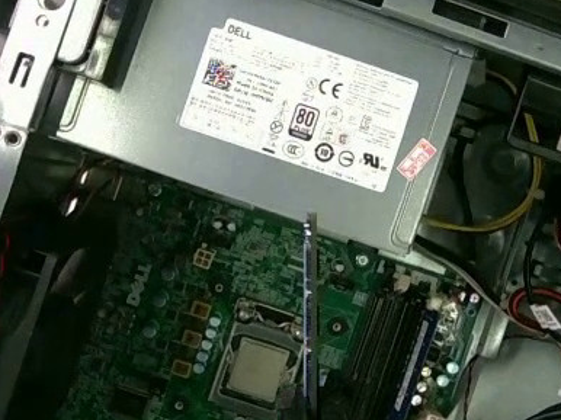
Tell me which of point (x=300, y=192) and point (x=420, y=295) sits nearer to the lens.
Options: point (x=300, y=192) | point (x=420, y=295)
point (x=300, y=192)
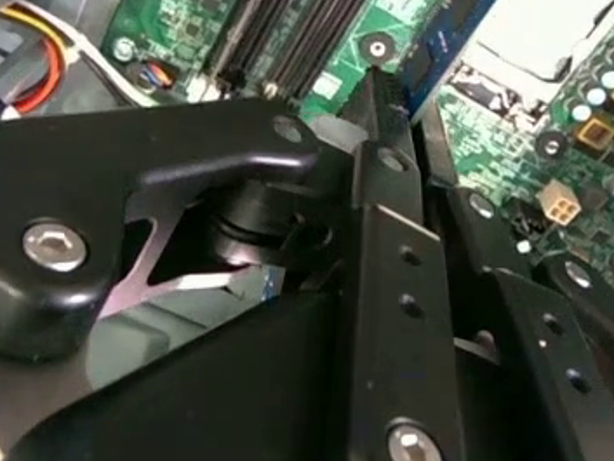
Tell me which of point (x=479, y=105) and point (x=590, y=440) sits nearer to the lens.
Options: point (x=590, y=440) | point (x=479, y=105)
point (x=590, y=440)
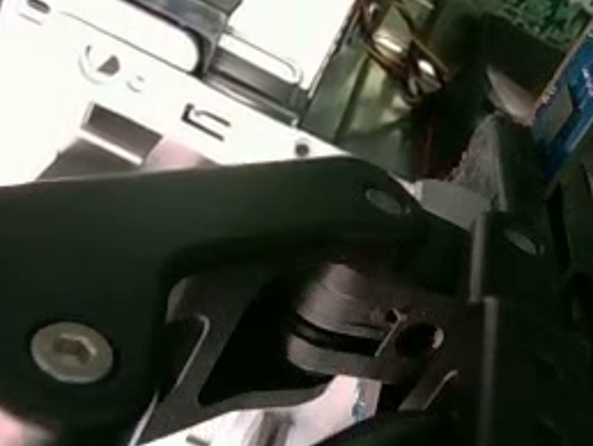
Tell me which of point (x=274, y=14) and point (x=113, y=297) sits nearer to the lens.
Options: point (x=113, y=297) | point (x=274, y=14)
point (x=113, y=297)
